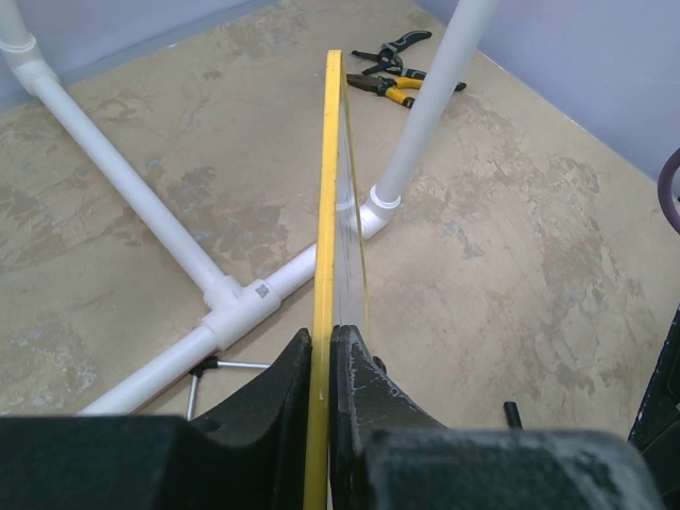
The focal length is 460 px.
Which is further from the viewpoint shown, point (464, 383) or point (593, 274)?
point (593, 274)

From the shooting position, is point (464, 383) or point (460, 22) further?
point (464, 383)

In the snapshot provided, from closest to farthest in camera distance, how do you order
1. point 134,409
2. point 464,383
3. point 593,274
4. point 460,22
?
1. point 460,22
2. point 134,409
3. point 464,383
4. point 593,274

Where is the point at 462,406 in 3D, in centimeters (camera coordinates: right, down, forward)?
(11.8, 14.6, 43.3)

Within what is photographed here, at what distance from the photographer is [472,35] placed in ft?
1.030

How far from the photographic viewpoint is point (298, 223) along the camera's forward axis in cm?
49.4

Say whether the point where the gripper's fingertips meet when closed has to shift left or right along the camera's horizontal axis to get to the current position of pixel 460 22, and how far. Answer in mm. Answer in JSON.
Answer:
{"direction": "right", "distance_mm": 86}

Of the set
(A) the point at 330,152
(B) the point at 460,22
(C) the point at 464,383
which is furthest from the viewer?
(C) the point at 464,383

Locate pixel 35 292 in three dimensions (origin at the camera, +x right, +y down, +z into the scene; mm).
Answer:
(-261, 32, 396)

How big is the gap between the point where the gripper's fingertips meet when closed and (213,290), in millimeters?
281

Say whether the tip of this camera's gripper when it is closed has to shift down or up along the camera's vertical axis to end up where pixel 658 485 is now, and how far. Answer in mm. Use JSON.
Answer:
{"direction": "down", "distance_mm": 81}

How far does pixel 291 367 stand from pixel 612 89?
0.796 m

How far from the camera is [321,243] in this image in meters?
0.147

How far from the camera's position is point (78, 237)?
430 millimetres

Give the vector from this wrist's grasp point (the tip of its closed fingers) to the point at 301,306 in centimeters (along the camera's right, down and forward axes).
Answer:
(-3.4, 2.5, 29.8)

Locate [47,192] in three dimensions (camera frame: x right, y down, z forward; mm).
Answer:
(-281, -60, 444)

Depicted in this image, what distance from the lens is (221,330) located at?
1.286ft

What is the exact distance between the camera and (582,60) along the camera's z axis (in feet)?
2.322

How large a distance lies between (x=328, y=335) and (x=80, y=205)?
405 mm

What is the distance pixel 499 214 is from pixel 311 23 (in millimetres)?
393

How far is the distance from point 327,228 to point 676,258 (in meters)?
0.659

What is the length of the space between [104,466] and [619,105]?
2.818ft

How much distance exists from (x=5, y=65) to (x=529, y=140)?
65.3 cm

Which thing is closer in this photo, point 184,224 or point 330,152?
point 330,152

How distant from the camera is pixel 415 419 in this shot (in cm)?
8.0

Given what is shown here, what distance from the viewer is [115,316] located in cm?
40.3

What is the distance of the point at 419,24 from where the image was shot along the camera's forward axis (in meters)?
0.743
